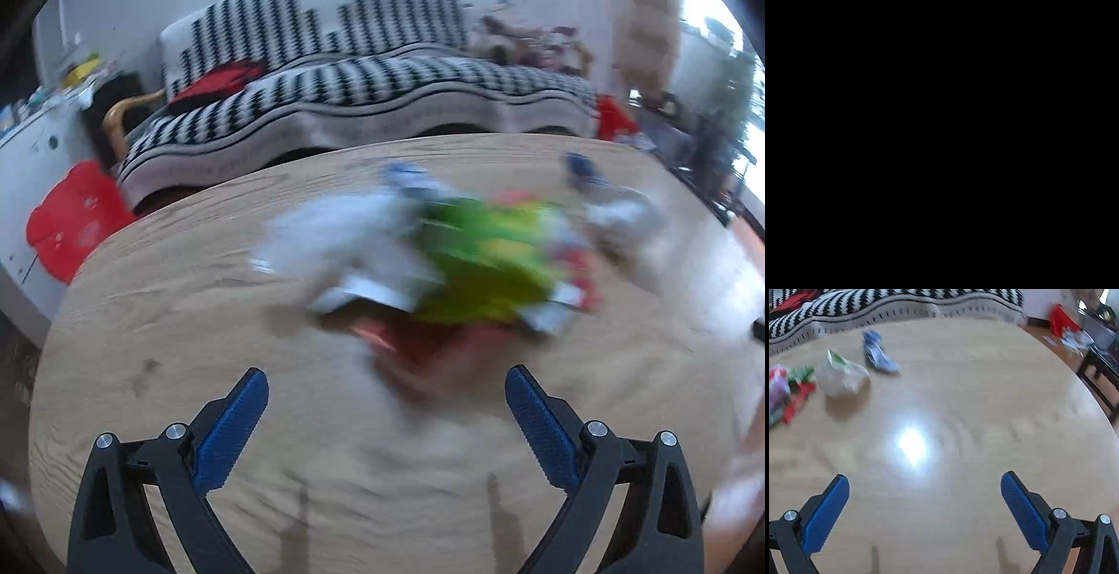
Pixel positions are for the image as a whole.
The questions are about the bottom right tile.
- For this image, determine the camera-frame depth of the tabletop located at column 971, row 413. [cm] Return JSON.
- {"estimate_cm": 22.5}
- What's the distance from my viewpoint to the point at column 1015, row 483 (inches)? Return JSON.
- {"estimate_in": 3.8}
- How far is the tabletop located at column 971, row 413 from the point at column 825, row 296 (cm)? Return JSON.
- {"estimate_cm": 118.6}
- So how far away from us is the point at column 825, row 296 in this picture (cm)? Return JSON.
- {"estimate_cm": 73.0}
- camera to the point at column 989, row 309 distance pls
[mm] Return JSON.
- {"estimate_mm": 758}
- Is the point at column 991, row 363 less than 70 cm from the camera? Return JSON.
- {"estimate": true}
